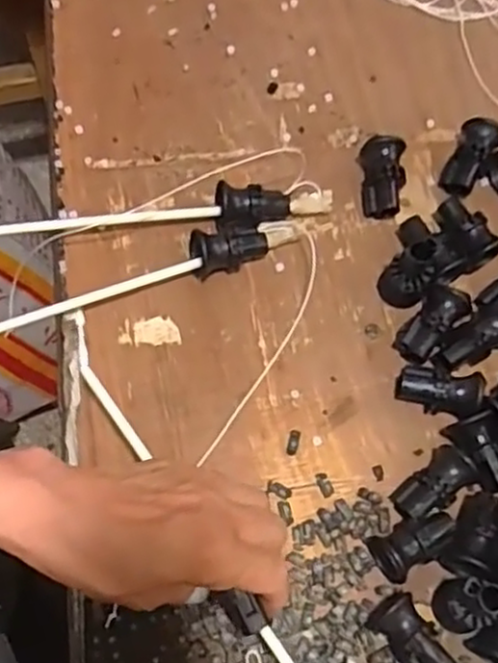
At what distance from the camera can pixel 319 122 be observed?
524 mm

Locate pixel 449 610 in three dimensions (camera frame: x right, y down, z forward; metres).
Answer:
(0.109, 0.153, 0.383)

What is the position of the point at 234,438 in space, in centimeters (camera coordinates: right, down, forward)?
(-0.9, 6.6, 42.9)

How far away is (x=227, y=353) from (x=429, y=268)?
0.133 m

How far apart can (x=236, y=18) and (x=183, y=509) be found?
1.249 feet

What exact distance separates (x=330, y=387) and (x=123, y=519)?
0.185 meters

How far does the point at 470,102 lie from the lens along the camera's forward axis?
1.776ft

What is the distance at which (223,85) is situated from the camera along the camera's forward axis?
52.5 cm

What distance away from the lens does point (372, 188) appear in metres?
0.492

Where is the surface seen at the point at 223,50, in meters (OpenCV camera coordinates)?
(-0.019, -0.195, 0.536)

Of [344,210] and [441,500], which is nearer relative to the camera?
[441,500]

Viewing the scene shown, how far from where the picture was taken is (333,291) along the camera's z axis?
47.5 centimetres

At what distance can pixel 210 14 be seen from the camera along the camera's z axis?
0.547 m

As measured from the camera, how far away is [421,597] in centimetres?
40.4

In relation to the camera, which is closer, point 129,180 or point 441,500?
point 441,500

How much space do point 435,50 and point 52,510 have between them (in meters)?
0.436

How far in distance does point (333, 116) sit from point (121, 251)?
0.588 feet

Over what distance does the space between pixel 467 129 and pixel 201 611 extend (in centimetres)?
35.2

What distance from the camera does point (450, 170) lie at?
509 mm

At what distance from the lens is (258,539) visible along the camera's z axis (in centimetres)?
33.8
